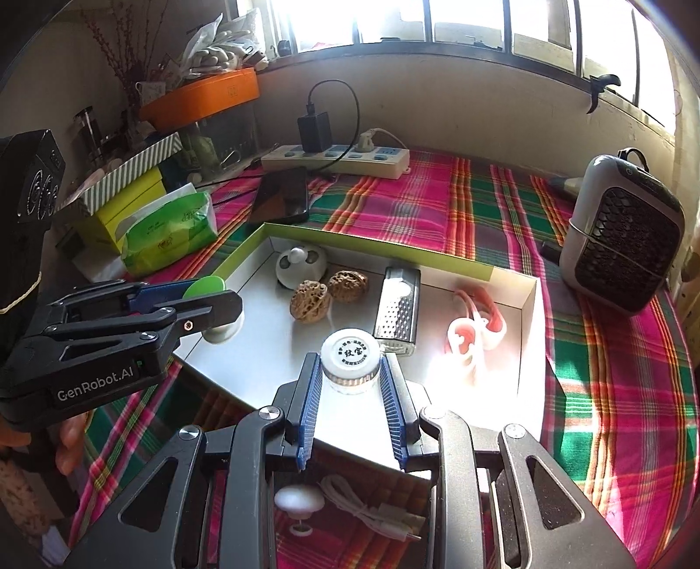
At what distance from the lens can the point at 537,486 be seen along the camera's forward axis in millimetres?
45

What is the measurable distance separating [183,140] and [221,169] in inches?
4.30

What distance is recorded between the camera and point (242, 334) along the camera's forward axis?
197 millimetres

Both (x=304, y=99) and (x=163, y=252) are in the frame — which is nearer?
(x=163, y=252)

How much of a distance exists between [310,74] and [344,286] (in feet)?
1.611

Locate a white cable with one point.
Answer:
(372, 512)

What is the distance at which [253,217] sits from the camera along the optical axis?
0.986ft

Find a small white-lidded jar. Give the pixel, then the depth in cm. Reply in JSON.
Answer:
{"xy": [350, 357], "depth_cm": 11.3}

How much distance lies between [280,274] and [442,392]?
0.154 meters

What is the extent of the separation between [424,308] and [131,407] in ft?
0.844

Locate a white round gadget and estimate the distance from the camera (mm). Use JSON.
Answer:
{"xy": [302, 265], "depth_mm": 216}

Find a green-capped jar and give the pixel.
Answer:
[206,287]

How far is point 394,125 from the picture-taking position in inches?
17.18

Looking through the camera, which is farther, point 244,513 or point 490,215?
point 490,215

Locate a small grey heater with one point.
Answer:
(621, 245)

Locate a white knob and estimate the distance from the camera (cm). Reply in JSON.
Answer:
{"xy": [300, 499], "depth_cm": 10.1}

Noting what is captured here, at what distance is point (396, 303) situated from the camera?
17.5cm

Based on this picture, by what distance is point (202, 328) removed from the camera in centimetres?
11.9

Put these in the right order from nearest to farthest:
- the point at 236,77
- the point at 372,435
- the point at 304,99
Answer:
the point at 372,435
the point at 236,77
the point at 304,99

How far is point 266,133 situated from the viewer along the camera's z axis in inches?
20.84

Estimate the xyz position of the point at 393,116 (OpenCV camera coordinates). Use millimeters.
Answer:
(85, -334, 423)

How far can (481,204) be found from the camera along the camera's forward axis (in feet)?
0.976

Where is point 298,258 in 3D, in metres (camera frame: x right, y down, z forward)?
(-0.040, -0.029, 0.216)
